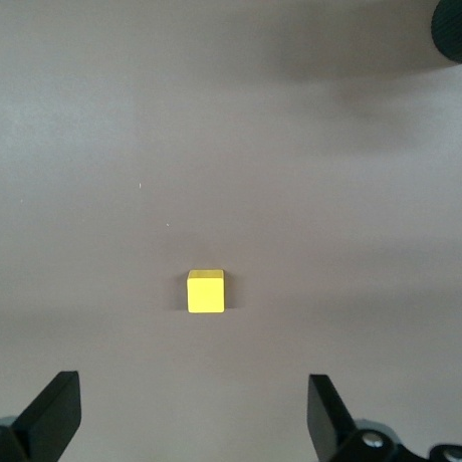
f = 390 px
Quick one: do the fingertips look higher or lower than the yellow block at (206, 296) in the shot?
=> lower
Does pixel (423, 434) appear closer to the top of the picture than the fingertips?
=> no
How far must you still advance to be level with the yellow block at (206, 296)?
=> 36.3 centimeters
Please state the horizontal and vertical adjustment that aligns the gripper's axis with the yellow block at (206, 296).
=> left: 0.9 centimeters; down: 5.6 centimeters
